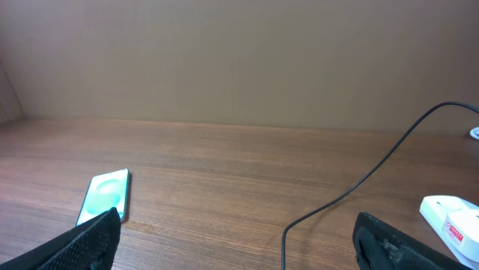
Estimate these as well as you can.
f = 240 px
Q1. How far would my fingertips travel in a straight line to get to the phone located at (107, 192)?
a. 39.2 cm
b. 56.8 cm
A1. a

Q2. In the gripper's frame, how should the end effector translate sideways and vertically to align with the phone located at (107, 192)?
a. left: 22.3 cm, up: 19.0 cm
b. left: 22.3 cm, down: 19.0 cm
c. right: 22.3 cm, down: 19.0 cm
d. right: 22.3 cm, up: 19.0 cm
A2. b

